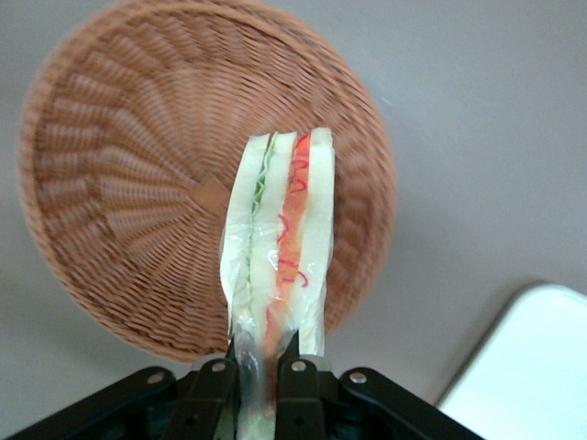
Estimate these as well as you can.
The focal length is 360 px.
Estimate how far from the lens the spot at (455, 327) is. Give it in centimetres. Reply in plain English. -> In this image, the depth of the spot at (455, 327) is roughly 34.6 cm.
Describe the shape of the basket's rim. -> The basket's rim is round.
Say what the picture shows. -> A black gripper holds a plastic-wrapped sandwich wedge over a round brown wicker basket on a grey surface, with part of a white object at the lower right.
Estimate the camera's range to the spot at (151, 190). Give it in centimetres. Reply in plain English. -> The spot at (151, 190) appears at a camera distance of 31.7 cm.
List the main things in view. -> Wicker basket, wrapped sandwich, black gripper, white object
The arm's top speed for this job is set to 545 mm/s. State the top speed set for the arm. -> The arm's top speed is set to 545 mm/s.
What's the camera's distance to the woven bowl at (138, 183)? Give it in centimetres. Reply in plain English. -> From the lens, the woven bowl at (138, 183) is about 31.6 cm away.
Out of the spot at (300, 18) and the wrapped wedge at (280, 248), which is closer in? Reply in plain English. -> Between the spot at (300, 18) and the wrapped wedge at (280, 248), the one that comes first in depth is the wrapped wedge at (280, 248).
